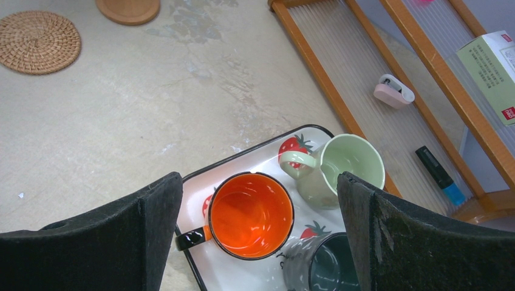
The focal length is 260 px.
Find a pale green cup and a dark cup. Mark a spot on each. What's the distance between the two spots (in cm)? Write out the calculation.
Pale green cup: at (347, 154), depth ~ 35.3 cm
Dark cup: at (319, 270), depth ~ 34.6 cm
Gap in the image plane ~ 15.8 cm
Depth gap = 35.3 - 34.6 = 0.7 cm
Total distance = sqrt(gap in the image plane**2 + depth gap**2) = sqrt(15.8**2 + 0.7**2) = 15.8 cm
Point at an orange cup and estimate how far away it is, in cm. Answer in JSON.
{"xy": [249, 216], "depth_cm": 33.9}
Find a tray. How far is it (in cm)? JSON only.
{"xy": [224, 273], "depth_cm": 31.7}
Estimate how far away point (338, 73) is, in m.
0.472
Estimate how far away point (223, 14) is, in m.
0.450
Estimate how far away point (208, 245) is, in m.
0.322
